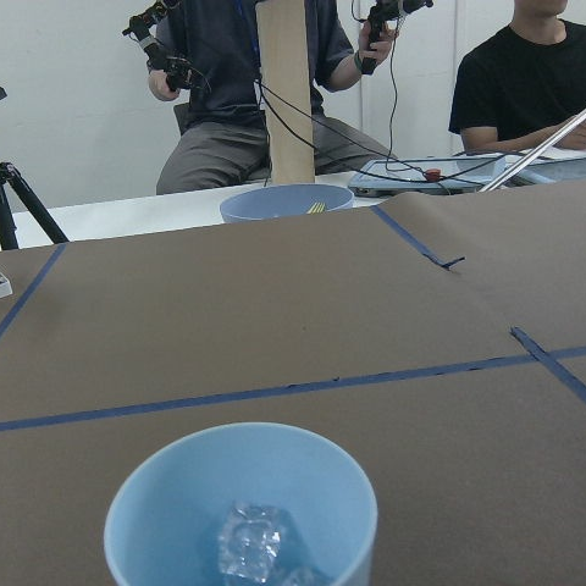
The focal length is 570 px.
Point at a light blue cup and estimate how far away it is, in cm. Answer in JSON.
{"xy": [170, 507], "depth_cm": 18.6}
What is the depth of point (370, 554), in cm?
16.0
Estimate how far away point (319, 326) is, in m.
0.44
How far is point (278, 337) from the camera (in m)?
0.43
